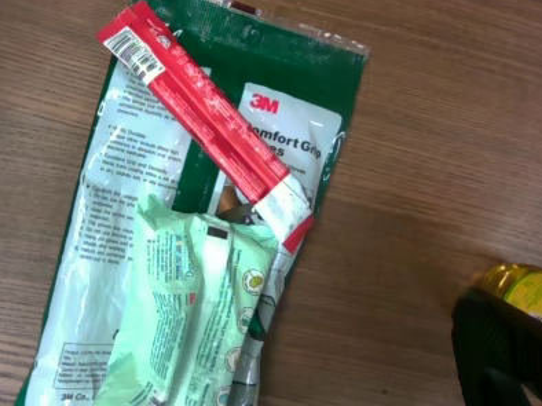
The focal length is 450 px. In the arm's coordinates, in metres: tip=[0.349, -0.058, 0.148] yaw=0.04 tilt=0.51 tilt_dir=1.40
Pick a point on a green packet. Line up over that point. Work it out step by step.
Green packet: at (202, 256)
Spot straight below the gripper: (190, 238)
Error right in the picture ≈ 0.007 m
Error up in the picture ≈ -0.009 m
Picture right, in the arm's axes = (cos(yaw), sin(yaw)) = (cos(0.04), sin(0.04)) = (0.999, 0.040)
Picture up, in the arm's axes = (-sin(yaw), cos(yaw)) = (-0.040, 0.999)
Move = error right * picture right + error up * picture up = 0.007 * (0.999, 0.040) + (-0.009) * (-0.040, 0.999) = (0.007, -0.009) m
New position = tip + move = (0.349, -0.058) + (0.007, -0.009) = (0.356, -0.067) m
Distance to move = sqrt(0.007^2 + (-0.009)^2) = 0.011 m
Lined up already (within 0.02 m)? 0.011 < 0.02, so yes
